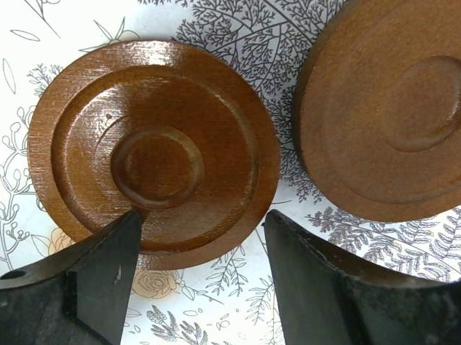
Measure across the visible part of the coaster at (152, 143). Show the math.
Real size ≈ 10.8 cm
Opposite edges: (37, 104), (271, 199)
Apparent size = √((271 - 37)² + (199 - 104)²) = 253 px
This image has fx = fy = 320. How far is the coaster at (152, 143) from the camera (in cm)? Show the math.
Depth = focal length × real size / apparent size = 320 × 10.8 / 253 = 13.7 cm
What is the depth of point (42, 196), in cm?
14.3
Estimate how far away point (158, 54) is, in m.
0.12
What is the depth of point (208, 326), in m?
0.20
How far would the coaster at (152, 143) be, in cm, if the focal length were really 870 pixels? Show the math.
Depth = focal length × real size / apparent size = 870 × 10.8 / 253 = 37.1 cm
